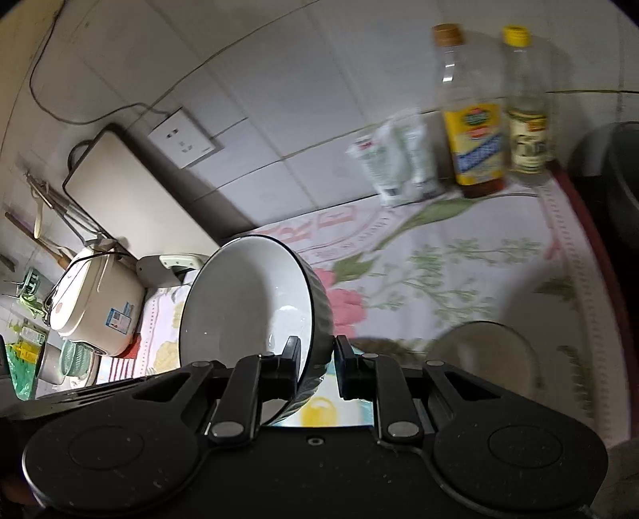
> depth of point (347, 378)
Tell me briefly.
9.6 cm or so.
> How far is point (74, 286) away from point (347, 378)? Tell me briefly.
Looks like 74.6 cm.
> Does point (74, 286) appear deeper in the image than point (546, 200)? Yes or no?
yes
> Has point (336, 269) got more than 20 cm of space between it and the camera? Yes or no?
yes
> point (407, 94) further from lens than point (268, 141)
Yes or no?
no
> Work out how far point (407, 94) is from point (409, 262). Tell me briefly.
approx 23.8 cm
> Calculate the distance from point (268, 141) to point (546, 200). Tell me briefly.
Roughly 43.9 cm in a straight line.
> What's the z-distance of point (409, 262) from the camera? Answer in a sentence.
That's 40.8 cm.
